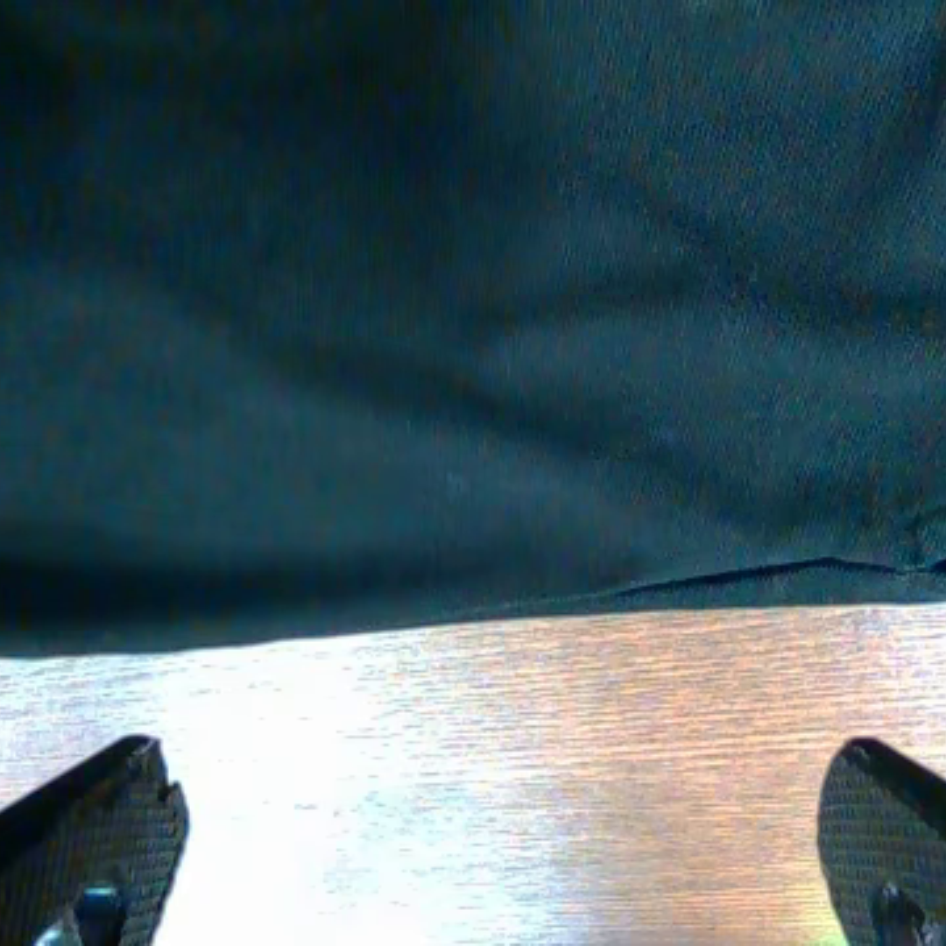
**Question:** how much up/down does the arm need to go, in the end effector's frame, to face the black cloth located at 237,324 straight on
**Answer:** 2.6 centimetres up

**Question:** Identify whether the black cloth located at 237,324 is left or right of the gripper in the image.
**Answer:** Left

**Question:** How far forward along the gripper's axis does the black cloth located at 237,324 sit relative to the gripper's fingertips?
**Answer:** 9.8 centimetres

